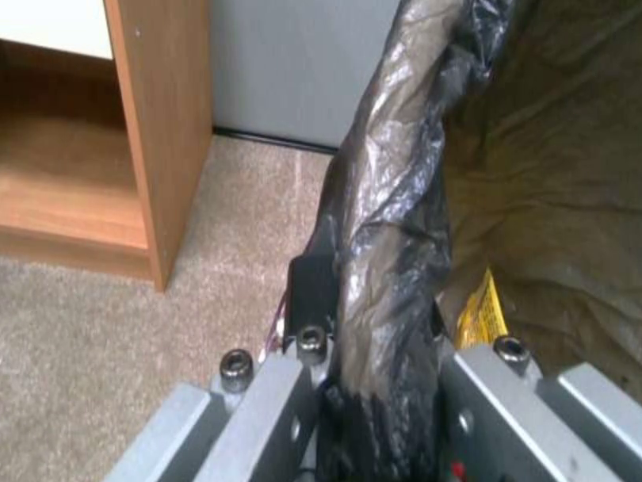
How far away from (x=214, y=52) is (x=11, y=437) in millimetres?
511

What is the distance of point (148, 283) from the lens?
590mm

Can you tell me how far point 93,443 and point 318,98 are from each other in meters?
0.54

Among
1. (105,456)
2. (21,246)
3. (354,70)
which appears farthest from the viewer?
(354,70)

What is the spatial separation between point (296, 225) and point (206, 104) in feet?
0.75

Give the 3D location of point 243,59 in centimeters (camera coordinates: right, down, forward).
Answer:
(-13.8, -24.5, 69.8)

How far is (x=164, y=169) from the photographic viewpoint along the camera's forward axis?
518 millimetres

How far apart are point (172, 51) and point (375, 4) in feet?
1.06

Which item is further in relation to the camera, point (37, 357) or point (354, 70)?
point (354, 70)

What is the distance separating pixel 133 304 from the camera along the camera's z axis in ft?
1.87

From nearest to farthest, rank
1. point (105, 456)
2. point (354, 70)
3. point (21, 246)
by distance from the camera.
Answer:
point (105, 456) < point (21, 246) < point (354, 70)

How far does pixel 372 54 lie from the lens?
2.231 feet

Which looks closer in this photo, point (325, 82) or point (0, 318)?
point (0, 318)

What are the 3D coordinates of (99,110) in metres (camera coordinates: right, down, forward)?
(-0.392, -0.173, 0.683)

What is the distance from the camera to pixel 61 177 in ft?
1.91

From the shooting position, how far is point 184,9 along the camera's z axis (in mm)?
516

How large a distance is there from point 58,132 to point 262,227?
356 millimetres

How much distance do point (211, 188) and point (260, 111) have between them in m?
0.15

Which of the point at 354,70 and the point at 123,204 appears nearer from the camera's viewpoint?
the point at 123,204

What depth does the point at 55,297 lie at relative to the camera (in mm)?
553

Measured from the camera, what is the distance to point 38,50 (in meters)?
0.70

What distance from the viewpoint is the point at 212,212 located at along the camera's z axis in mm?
683

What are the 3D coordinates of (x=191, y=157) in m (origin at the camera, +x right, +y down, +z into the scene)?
(-0.212, -0.103, 0.638)
